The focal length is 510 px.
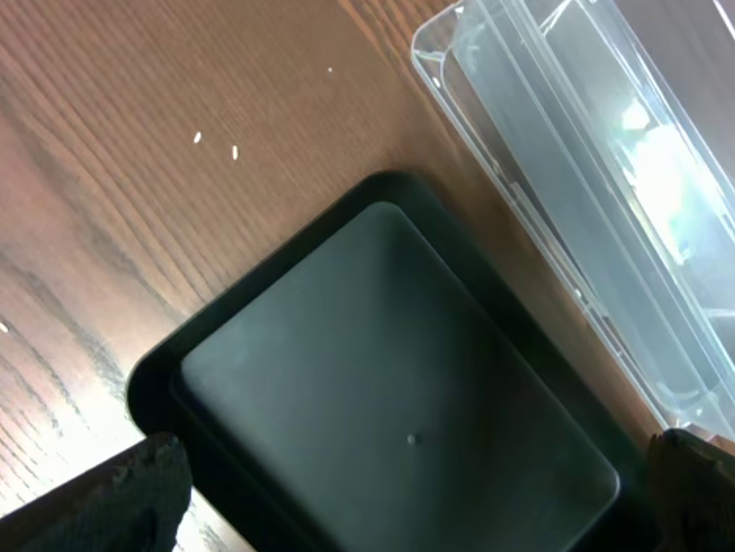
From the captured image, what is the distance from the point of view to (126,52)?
299 millimetres

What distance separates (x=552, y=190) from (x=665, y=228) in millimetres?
96

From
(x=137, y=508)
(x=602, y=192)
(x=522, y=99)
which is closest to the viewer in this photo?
(x=137, y=508)

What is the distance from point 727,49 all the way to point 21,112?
45.8 cm

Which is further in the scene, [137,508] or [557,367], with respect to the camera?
[557,367]

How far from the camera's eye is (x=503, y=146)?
1.040ft

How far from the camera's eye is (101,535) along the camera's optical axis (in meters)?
0.077

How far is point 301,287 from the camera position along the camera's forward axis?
30.0 cm

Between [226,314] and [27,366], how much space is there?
105 mm

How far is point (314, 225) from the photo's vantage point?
0.301 metres

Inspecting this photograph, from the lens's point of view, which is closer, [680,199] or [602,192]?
[602,192]

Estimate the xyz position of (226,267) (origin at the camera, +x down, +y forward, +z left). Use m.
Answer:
(-0.005, 0.300, 0.080)

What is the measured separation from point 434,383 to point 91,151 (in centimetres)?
23.4

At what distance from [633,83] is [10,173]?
38.5 centimetres

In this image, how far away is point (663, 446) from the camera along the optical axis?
8.0 centimetres

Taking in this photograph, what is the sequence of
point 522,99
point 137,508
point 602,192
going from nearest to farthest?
point 137,508
point 602,192
point 522,99

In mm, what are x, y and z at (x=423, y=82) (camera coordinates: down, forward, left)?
(-121, 317, -36)

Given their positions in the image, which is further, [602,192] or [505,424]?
[505,424]

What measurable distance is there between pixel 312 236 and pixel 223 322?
0.228 ft

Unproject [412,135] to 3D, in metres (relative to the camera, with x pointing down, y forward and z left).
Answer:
(-0.087, 0.315, -0.029)

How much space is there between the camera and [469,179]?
1.041 ft

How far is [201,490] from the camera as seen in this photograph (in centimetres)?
29.0

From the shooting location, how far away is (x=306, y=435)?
0.297m
